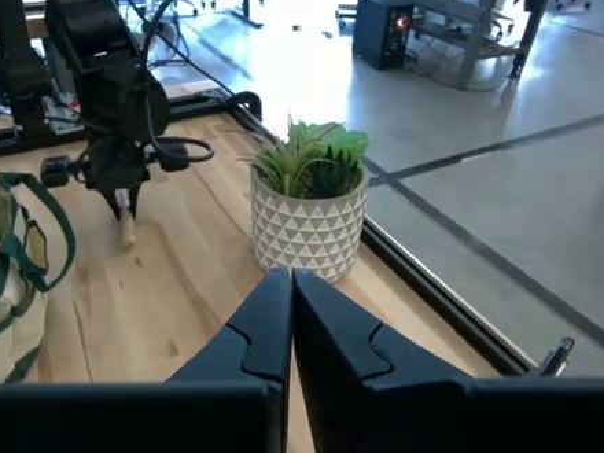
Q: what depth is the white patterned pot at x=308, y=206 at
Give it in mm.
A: 450 millimetres
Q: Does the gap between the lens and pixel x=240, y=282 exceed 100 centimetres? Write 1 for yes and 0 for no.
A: 0
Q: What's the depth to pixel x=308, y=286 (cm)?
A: 9.4 centimetres
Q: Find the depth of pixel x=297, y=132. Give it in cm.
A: 47.3 centimetres
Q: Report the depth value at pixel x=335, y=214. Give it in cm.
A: 46.5 centimetres
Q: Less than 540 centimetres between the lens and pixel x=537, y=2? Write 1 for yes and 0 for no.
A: 1
